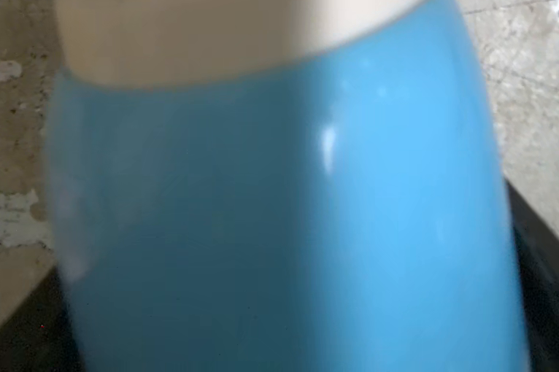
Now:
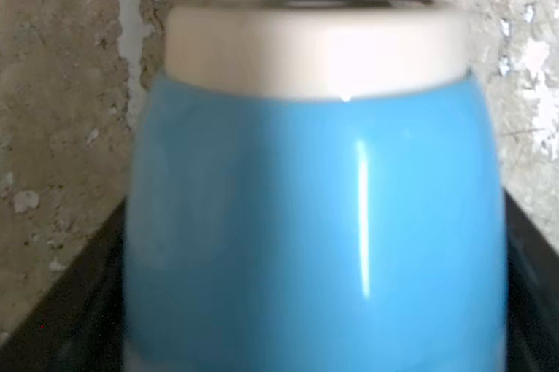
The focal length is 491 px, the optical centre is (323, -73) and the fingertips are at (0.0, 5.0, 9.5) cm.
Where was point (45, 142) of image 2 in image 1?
[23, 11]
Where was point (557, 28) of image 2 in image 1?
out of view
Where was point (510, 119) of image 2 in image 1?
out of view
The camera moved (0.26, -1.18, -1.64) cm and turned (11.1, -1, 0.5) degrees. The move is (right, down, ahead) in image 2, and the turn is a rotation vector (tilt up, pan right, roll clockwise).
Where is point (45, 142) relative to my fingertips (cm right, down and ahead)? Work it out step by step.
In image 1: (23, 11)
Lens distortion: small, but non-square pixels can throw off triangulation
Depth ≈ 14.5 cm
Right of the camera ≈ -8.2 cm
Down from the camera ≈ 6.0 cm
From the fingertips = (right, down, depth) − fingertips = (-8.2, 6.0, 14.5) − (0.0, 5.0, 9.5) = (-8.2, 1.0, 5.0) cm
If I closed now, would that point be between the fingertips? no
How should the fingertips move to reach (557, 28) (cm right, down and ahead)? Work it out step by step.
In image 1: out of view, so can't triangulate
Depth ≈ 13.7 cm
Right of the camera = (x − centre x) × depth / focal length = (557 − 323) × 13.7 / 491 = 6.5 cm
Down from the camera = (y − centre y) × depth / focal length = (28 − (-73)) × 13.7 / 491 = 2.8 cm
From the fingertips = (right, down, depth) − fingertips = (6.5, 2.8, 13.7) − (0.0, 5.0, 9.5) = (6.5, -2.2, 4.2) cm
If I closed now, would that point be between the fingertips? no
